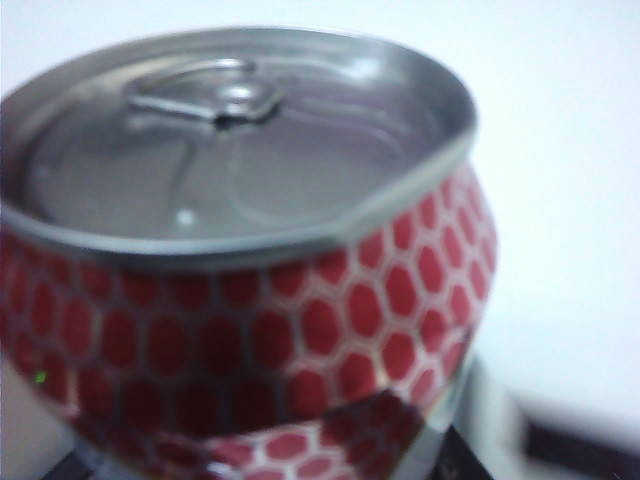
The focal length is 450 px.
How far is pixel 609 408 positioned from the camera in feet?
0.865

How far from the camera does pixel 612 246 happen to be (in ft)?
0.725

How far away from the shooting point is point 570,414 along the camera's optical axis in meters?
0.278

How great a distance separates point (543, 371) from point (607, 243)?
3.62 inches

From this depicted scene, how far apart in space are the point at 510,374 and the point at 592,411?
0.160 feet

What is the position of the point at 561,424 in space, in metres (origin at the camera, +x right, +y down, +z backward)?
(0.146, 0.116, -0.284)

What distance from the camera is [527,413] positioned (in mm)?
290

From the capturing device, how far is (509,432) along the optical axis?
0.974 ft

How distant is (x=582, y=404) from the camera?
271 millimetres

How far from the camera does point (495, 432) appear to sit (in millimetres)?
298

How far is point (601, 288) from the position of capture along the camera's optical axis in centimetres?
23.3

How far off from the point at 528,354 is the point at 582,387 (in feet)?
0.114

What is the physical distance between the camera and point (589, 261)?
0.751ft

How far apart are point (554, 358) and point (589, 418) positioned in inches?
1.84

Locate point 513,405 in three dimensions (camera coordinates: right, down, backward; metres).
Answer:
(0.119, 0.106, -0.289)

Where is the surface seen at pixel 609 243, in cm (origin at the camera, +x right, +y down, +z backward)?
(13.7, 0.2, -22.1)
